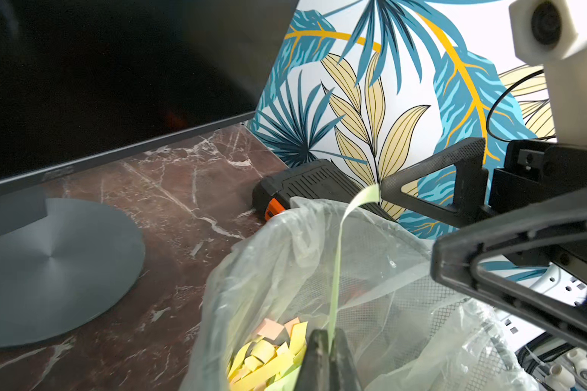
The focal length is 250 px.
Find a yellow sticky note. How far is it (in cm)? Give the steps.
Pixel: (297, 342)
Endpoints: (295, 355), (300, 323)
Apparent span = √((300 − 295)² + (355 − 323)²) = 32 px
Real span ≈ 4.4 cm
Depth = focal length × real span / apparent span = 250 × 4.4 / 32 = 34.4 cm
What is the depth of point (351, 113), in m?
0.675
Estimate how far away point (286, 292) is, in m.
0.269
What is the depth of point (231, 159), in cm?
65.3
